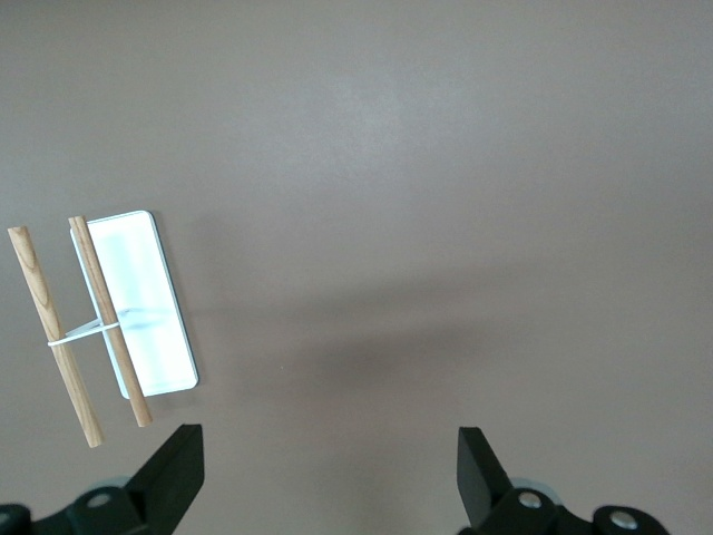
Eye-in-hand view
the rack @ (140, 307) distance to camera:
55.9 centimeters
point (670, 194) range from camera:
51.4 centimeters
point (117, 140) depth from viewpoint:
52.6 centimeters
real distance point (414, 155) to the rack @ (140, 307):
39.9 centimeters
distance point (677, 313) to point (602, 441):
19.5 centimeters
